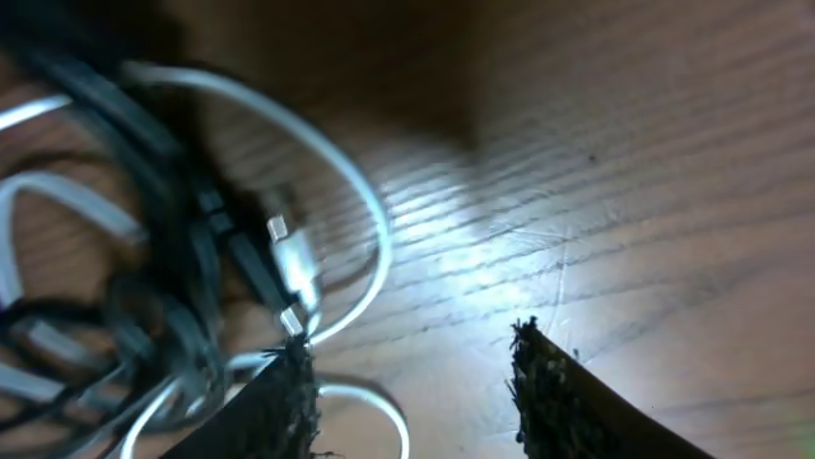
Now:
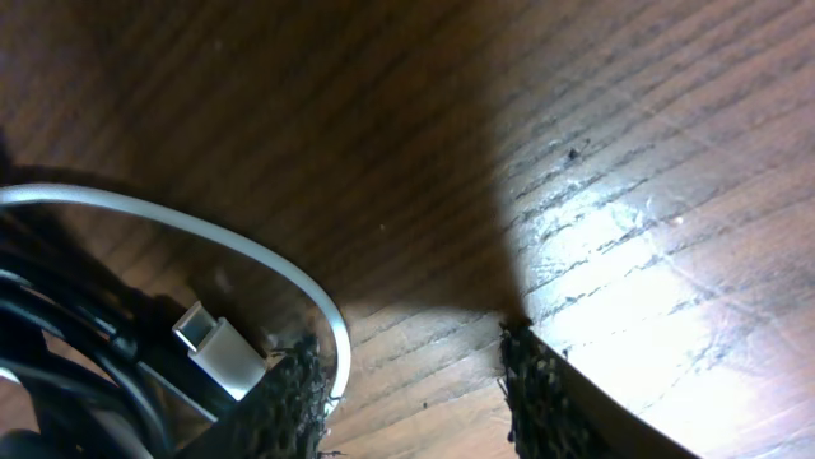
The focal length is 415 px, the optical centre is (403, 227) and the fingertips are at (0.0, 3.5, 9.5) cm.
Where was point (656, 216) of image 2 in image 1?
[632, 216]
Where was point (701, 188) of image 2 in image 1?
[664, 204]
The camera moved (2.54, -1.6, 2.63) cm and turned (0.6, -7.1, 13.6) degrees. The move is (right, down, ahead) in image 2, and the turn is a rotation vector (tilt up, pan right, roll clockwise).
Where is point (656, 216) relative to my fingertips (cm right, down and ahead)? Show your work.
In image 1: (632, 216)
Lens distortion: small
With the camera's turn undone = (632, 216) rotated by (-0.6, 7.1, -13.6) degrees = (694, 155)
Shift in y = 155 - 216 = -61 px
Pixels from centre = 155 - 227 = -72 px
Depth = (focal length × move down - pixels from centre × move ahead) / shift = (415 × (-1.6) - (-72) × 2.63) / (-61) = (-664 - (-189.36)) / (-61) = -474.64 / (-61) = 7.8 cm
Right of the camera = (x - centre x) × depth / focal length = (656 - 403) × 7.8 / 415 = 4.8 cm
Down from the camera = (y - centre y) × depth / focal length = (216 - 227) × 7.8 / 415 = -0.2 cm
Offset = (right, down, depth) - fingertips = (4.8, -0.2, 7.8) - (0.0, 3.5, 9.5) = (4.8, -3.7, -1.7) cm
Would the fingertips close on that exact spot? no
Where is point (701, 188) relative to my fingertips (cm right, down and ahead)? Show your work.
In image 1: (664, 204)
Lens distortion: small
With the camera's turn undone = (664, 204) rotated by (-0.6, 7.1, -13.6) degrees = (727, 134)
Shift in y = 134 - 188 = -54 px
Pixels from centre = 134 - 227 = -93 px
Depth = (focal length × move down - pixels from centre × move ahead) / shift = (415 × (-1.6) - (-93) × 2.63) / (-54) = (-664 - (-244.59)) / (-54) = -419.41 / (-54) = 7.8 cm
Right of the camera = (x - centre x) × depth / focal length = (701 - 403) × 7.8 / 415 = 5.6 cm
Down from the camera = (y - centre y) × depth / focal length = (188 - 227) × 7.8 / 415 = -0.7 cm
Offset = (right, down, depth) - fingertips = (5.6, -0.7, 7.8) - (0.0, 3.5, 9.5) = (5.6, -4.2, -1.7) cm
Would the fingertips close on that exact spot? no
